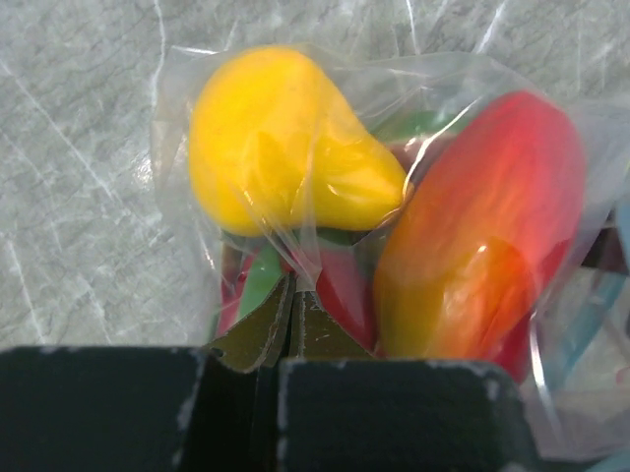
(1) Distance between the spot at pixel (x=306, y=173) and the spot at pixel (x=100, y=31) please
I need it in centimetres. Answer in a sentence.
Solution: Measured in 3D, the distance from the spot at pixel (x=306, y=173) to the spot at pixel (x=100, y=31) is 13.4 centimetres.
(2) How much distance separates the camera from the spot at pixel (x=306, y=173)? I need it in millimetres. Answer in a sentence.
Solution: Seen from the camera, the spot at pixel (x=306, y=173) lies at a depth of 139 millimetres.
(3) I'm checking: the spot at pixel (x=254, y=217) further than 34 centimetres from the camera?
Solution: No
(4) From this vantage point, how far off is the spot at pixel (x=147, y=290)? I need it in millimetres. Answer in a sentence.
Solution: The distance between the lens and the spot at pixel (x=147, y=290) is 218 millimetres.
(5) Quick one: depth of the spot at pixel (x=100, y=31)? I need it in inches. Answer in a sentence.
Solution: The z-distance from the camera to the spot at pixel (x=100, y=31) is 7.3 inches.
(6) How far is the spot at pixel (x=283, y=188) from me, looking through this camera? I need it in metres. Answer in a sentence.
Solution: The spot at pixel (x=283, y=188) lies at roughly 0.140 metres from the camera.
